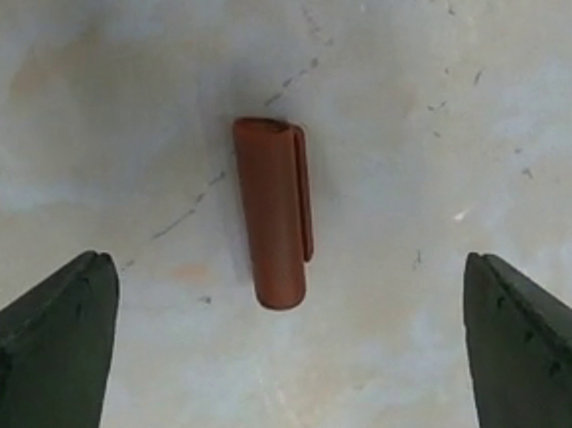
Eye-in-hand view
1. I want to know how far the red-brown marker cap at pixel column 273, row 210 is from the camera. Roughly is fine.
Estimated at 17 centimeters.
